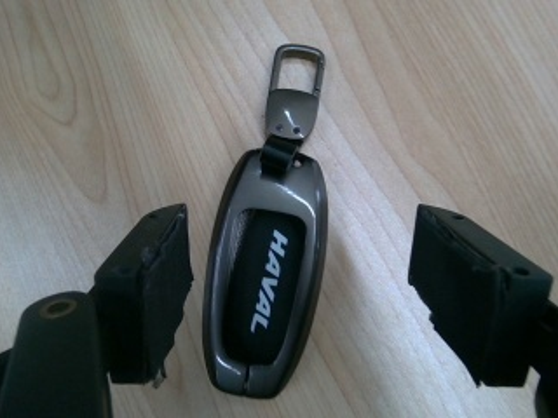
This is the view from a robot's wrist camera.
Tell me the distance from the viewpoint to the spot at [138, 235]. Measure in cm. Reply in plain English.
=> Looks like 8.1 cm.
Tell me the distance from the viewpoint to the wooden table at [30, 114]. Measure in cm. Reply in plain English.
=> Looks like 15.6 cm.
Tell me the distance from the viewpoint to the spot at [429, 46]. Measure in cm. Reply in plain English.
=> Looks like 16.3 cm.
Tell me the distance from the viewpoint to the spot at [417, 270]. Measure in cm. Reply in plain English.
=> Looks like 9.7 cm.
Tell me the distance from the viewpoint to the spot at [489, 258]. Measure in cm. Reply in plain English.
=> Looks like 7.3 cm.
